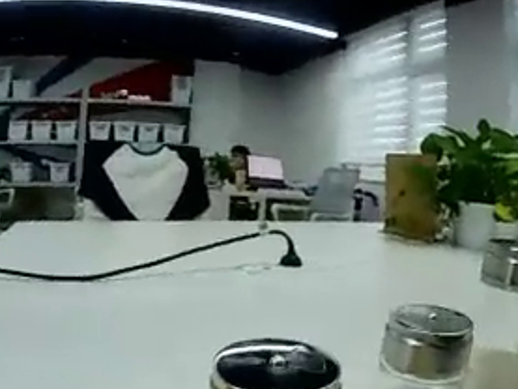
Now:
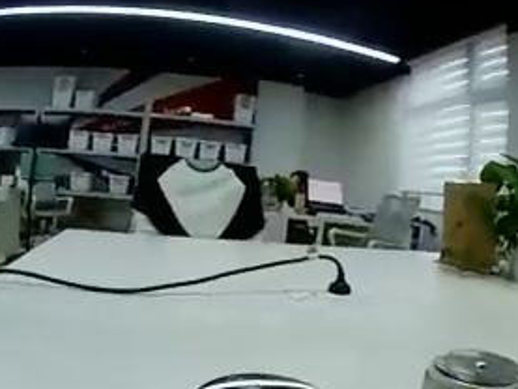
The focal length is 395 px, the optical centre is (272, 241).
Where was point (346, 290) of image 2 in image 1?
[297, 262]
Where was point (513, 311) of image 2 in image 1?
[458, 273]
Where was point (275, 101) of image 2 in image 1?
[212, 80]
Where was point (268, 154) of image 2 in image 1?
[206, 133]
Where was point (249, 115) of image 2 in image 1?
[186, 95]
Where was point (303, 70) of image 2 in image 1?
[239, 48]
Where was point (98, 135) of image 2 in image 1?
[37, 124]
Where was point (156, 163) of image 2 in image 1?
[100, 149]
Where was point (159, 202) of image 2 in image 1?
[106, 188]
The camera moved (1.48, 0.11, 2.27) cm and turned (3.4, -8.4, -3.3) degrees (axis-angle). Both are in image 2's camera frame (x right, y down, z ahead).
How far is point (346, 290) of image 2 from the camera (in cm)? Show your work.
Same point in image 1: (297, 262)
Lens distortion: small
With the camera's turn undone = (297, 262) rotated by (-3.4, 8.4, 3.3) degrees = (354, 289)
Parallax in x = 354 - 346 = 8 px, too small to triangulate
Depth ≈ 61.1 cm
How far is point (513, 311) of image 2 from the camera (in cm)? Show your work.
Same point in image 1: (458, 273)
Lens distortion: too large to triangulate
Depth ≈ 59.1 cm
